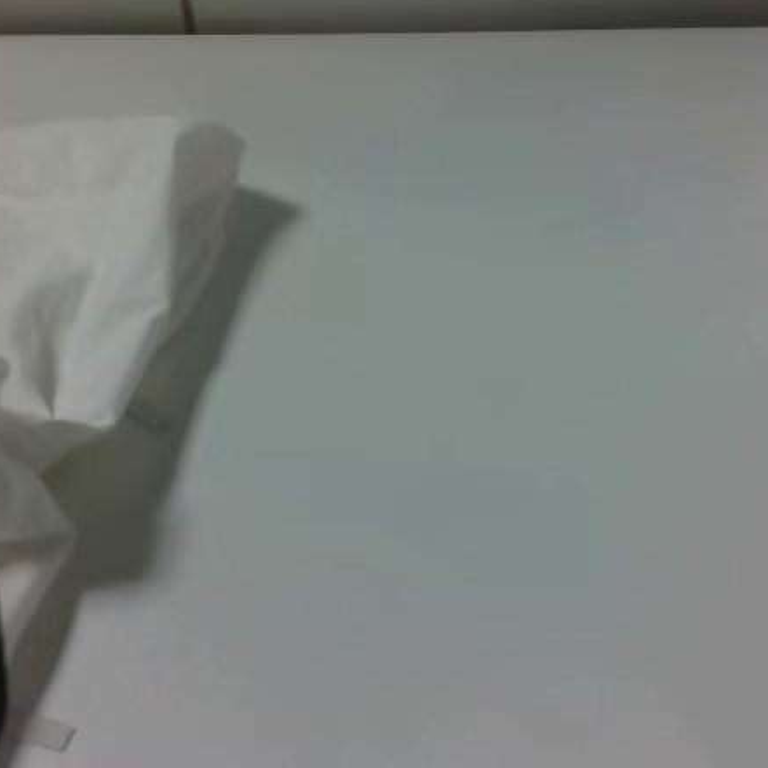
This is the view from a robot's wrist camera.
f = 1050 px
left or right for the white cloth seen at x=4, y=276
For the white cloth seen at x=4, y=276, it's left.

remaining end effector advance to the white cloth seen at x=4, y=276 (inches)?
Approximately 13 in.

